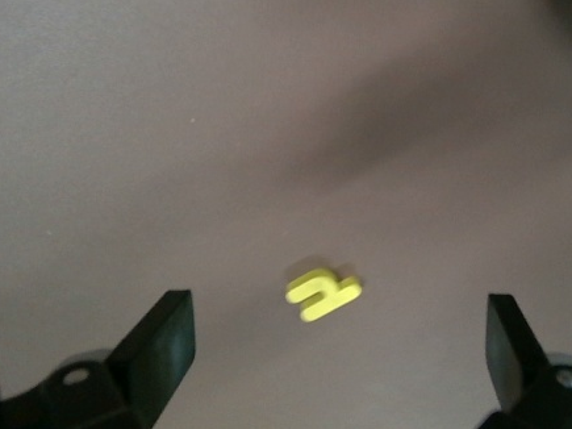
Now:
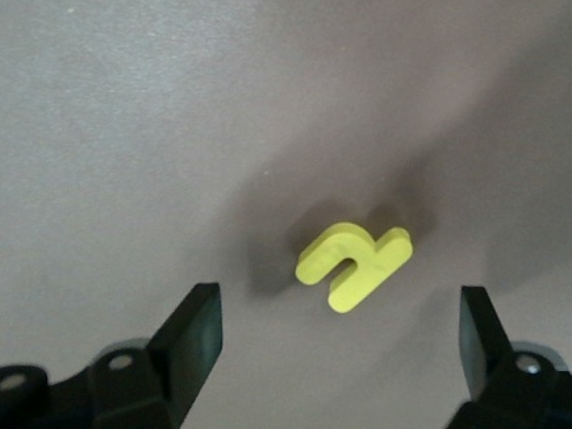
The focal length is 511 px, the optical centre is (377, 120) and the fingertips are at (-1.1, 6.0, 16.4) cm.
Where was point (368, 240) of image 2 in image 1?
[334, 282]
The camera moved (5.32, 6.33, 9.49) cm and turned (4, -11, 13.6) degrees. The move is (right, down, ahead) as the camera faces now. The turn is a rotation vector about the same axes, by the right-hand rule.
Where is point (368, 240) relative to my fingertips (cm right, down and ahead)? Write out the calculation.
Match in image 1: (334, 282)
Lens distortion: small
Corrected for the turn = (334, 282) rotated by (-4, 11, -13.6) degrees = (477, 318)
Parallax in x = 477 - 368 = 109 px
Pixels from centre = 477 - 377 = 100 px
Depth = (focal length * move right - pixels from centre * move ahead) / parallax = (511 * 5.32 - 100 * 9.49) / 109 = (2718.52 - 949) / 109 = 1769.52 / 109 = 16.2 cm
Right of the camera = (x - centre x) * depth / focal length = (368 - 377) * 16.2 / 511 = -0.3 cm
Down from the camera = (y - centre y) * depth / focal length = (240 - 120) * 16.2 / 511 = 3.8 cm
Offset = (right, down, depth) - fingertips = (-0.3, 3.8, 16.2) - (-1.1, 6.0, 16.4) = (0.8, -2.2, -0.2) cm
Between the fingers? no
